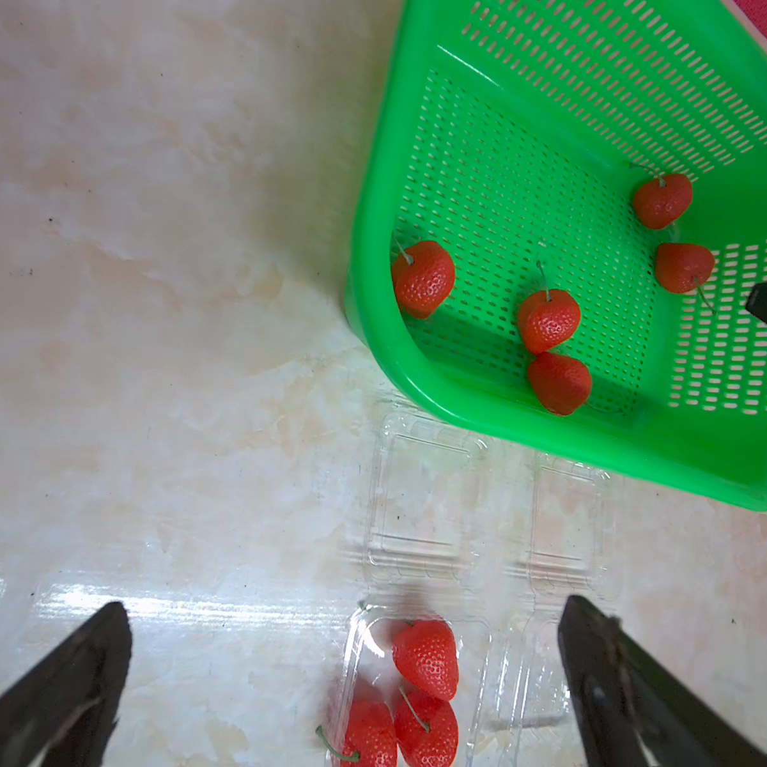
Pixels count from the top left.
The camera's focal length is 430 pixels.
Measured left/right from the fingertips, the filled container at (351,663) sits 0.3 inches right.
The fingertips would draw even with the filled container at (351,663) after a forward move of 3.9 inches.
